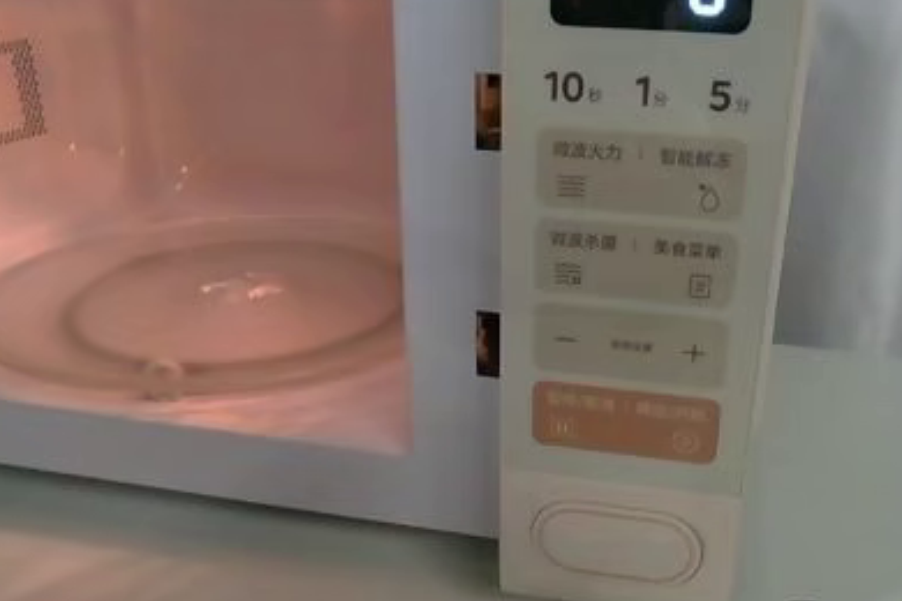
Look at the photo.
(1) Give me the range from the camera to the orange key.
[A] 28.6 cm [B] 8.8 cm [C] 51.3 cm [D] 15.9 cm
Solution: A
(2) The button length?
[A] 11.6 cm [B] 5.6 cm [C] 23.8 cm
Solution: B
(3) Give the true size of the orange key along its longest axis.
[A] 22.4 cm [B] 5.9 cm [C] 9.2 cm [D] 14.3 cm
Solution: B
